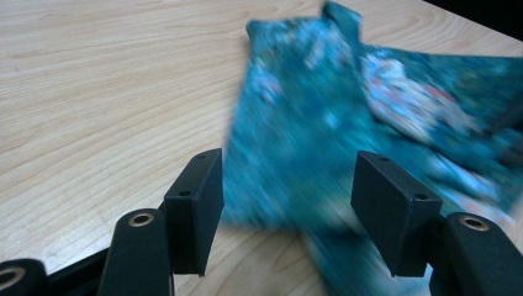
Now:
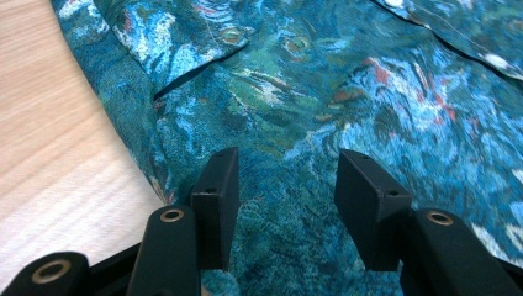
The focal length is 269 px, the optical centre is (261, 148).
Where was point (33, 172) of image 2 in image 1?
[146, 124]
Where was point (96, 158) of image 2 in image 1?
[183, 122]
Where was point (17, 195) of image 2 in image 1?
[137, 134]
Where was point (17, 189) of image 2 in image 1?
[137, 131]
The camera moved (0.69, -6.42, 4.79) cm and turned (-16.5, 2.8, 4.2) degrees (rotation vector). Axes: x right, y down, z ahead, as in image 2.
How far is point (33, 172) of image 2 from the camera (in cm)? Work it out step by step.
In image 1: (146, 124)
Lens distortion: small
Without the rotation = (146, 124) rotated by (16.5, -2.8, -4.2) degrees = (117, 50)
Parallax in y = 50 − 172 = -122 px
Pixels from centre = 50 − 148 = -98 px
Depth = (focal length × move down − pixels from centre × move ahead) ÷ parallax = (269 × (-6.42) − (-98) × 4.79) ÷ (-122) = (-1726.98 − (-469.42)) ÷ (-122) = -1257.56 ÷ (-122) = 10.3 cm
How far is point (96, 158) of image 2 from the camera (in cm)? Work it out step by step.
In image 1: (183, 122)
Lens distortion: small
Without the rotation = (183, 122) rotated by (16.5, -2.8, -4.2) degrees = (157, 45)
Parallax in y = 45 − 158 = -113 px
Pixels from centre = 45 − 148 = -103 px
Depth = (focal length × move down − pixels from centre × move ahead) ÷ parallax = (269 × (-6.42) − (-103) × 4.79) ÷ (-113) = (-1726.98 − (-493.37)) ÷ (-113) = -1233.61 ÷ (-113) = 10.9 cm
